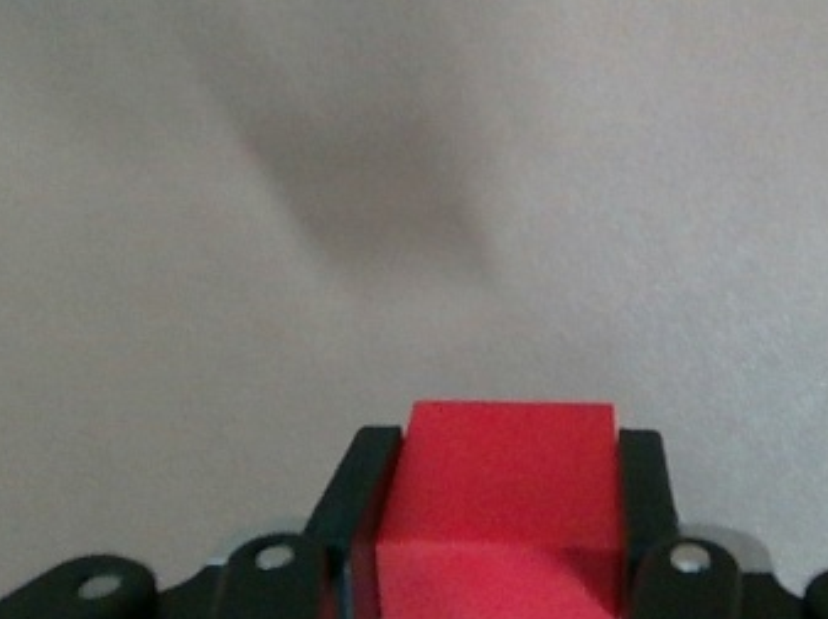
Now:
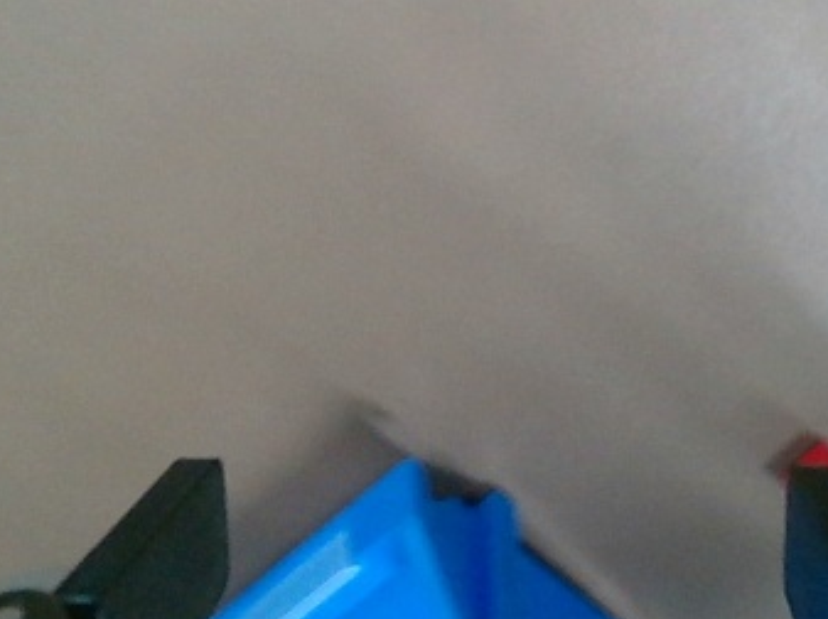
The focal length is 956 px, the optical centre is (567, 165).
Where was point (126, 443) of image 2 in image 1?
out of view
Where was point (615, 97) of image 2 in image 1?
[606, 222]
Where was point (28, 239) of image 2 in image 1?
out of view
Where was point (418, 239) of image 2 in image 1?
[121, 385]
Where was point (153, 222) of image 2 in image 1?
out of view
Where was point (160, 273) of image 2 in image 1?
out of view
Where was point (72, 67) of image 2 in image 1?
out of view
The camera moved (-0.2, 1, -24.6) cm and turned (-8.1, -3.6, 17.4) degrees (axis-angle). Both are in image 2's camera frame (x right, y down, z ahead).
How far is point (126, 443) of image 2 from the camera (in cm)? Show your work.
Same point in image 1: out of view, so can't triangulate
Depth by eye ≈ 52.2 cm
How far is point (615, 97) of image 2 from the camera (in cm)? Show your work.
Same point in image 1: (606, 222)
Lens distortion: small
Corrected for the turn = (606, 222) rotated by (8.1, 3.6, -17.4) degrees = (661, 65)
Shift in x = 661 − 615 = 46 px
Pixels from centre = 661 − 567 = 94 px
Depth = (focal length × move right − pixels from centre × move ahead) / shift = (956 × (-0.2) − 94 × (-24.6)) / 46 = (-191.2 − (-2312.4)) / 46 = 2121.2 / 46 = 46.1 cm
